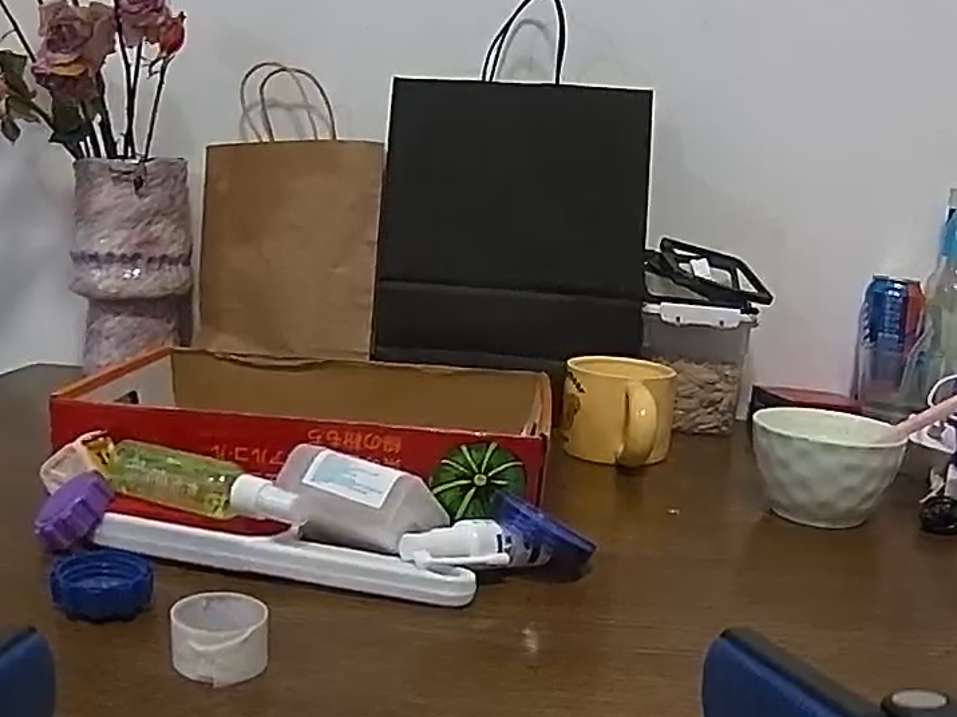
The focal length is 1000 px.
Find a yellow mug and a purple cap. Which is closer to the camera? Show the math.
Yellow mug: at (623, 410), depth ≈ 79.1 cm
Purple cap: at (74, 514), depth ≈ 54.6 cm
Compare the depths: 54.6 < 79.1
Closer to the camera: purple cap
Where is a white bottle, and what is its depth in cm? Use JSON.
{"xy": [348, 494], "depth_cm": 54.0}
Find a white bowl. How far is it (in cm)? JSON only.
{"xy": [830, 463], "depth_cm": 63.6}
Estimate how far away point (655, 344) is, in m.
0.924
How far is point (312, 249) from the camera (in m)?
1.009
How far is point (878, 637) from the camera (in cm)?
48.5
